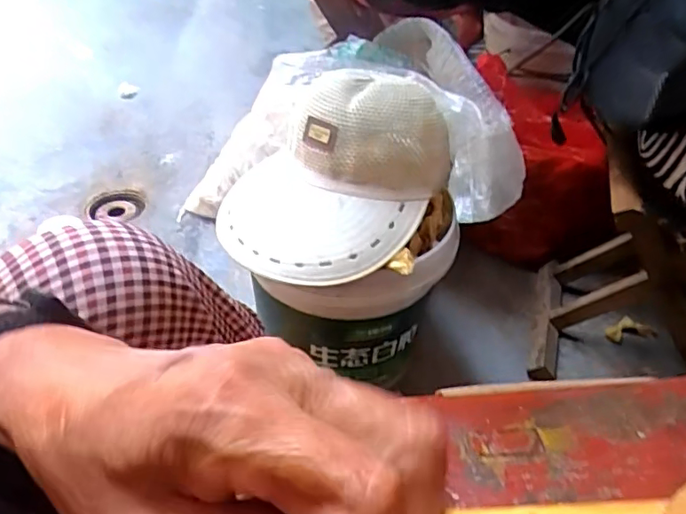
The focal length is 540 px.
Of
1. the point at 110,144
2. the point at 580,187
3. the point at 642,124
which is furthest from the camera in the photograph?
the point at 110,144

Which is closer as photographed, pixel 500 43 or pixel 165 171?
pixel 165 171

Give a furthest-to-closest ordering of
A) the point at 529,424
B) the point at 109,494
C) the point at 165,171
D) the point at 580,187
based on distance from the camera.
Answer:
1. the point at 165,171
2. the point at 580,187
3. the point at 529,424
4. the point at 109,494

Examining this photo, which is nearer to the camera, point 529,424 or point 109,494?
point 109,494

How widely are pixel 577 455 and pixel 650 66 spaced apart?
485 mm

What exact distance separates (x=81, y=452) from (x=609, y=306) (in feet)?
2.669

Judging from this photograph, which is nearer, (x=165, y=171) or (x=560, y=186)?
(x=560, y=186)

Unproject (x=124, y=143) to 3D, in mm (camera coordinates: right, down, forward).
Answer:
(-529, -277, 1307)

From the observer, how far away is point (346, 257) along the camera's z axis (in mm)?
548

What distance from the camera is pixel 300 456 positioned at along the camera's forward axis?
0.116 meters

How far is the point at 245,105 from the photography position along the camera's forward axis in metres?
1.234

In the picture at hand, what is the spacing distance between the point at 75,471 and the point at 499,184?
71.9cm

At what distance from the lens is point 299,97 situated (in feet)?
2.438

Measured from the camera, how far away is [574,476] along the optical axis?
24.8 cm

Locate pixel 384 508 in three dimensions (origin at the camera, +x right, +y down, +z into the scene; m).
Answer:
(0.009, 0.052, 0.114)

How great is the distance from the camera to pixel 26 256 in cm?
29.3

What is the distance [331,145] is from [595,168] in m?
0.506

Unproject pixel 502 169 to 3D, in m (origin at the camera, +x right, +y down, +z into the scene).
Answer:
(0.225, -0.123, 0.773)

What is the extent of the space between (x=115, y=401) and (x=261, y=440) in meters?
0.045

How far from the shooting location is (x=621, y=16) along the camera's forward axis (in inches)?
24.60

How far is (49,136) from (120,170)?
0.381 metres

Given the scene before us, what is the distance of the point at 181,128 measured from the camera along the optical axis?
1.273m

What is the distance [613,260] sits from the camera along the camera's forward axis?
2.884ft
